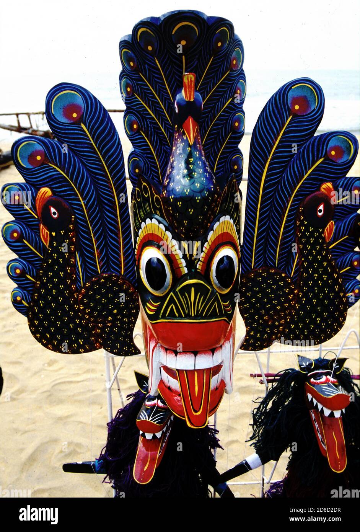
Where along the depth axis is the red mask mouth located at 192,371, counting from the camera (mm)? ~942 millimetres
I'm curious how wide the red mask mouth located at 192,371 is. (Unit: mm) ~121 millimetres
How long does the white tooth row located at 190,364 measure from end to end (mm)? ~119 millimetres
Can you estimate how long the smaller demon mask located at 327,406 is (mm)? ~187 millimetres
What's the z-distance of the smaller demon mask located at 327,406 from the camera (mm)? ~1065 millimetres
